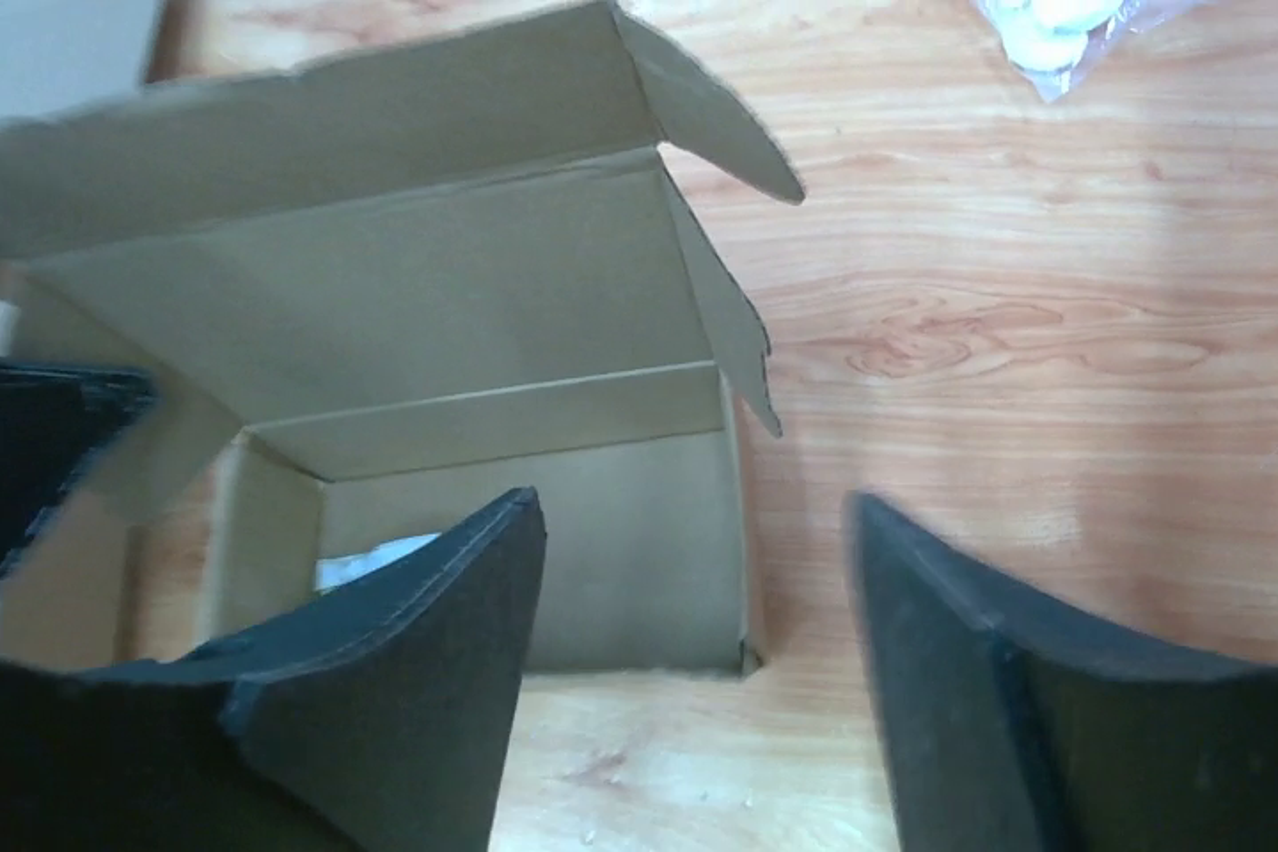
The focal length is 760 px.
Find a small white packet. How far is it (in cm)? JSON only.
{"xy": [1058, 34], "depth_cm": 32.7}
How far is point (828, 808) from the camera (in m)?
0.247
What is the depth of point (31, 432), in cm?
19.5
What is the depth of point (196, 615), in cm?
30.8
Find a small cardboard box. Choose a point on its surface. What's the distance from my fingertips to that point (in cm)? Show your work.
Where the fingertips would meet: pixel (668, 514), depth ≈ 14.9 cm
Small cardboard box: pixel (375, 240), depth ≈ 19.4 cm
Forward = object depth − fingertip depth = 19.4 − 14.9 = 4.5 cm
Right of the fingertips ≈ -7.7 cm
Down from the fingertips ≈ -6.4 cm
Distance = √(forward² + right² + down²) = √(4.5² + (-7.7)² + (-6.4)²) = 11.0 cm
